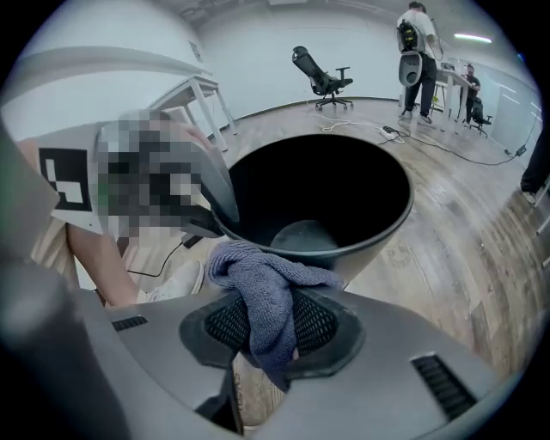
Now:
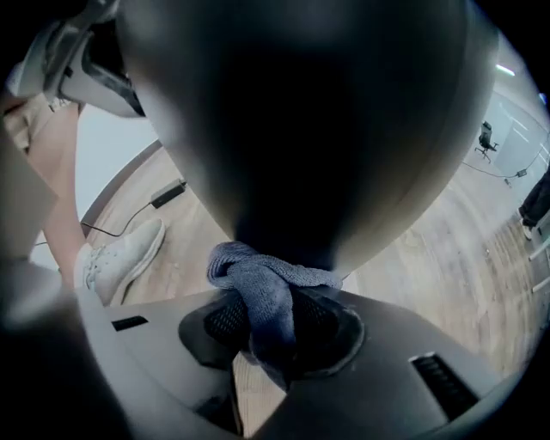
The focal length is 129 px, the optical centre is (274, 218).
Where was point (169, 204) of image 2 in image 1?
[200, 244]
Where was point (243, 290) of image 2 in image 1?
on the gripper
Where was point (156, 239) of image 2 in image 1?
[199, 277]
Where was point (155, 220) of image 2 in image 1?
[194, 261]
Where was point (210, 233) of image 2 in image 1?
hidden
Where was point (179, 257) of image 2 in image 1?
hidden
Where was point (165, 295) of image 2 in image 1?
hidden
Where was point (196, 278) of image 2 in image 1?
hidden
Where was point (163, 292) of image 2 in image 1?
hidden
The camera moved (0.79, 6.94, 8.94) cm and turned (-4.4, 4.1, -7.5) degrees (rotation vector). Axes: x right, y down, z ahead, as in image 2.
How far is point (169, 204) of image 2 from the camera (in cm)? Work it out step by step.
Same point in image 1: (200, 244)
Lens distortion: too large to triangulate
Estimated depth ≈ 34.1 cm
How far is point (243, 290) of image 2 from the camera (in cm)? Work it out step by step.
Same point in image 1: it moves with the camera, so can't triangulate
Estimated depth ≈ 7.5 cm
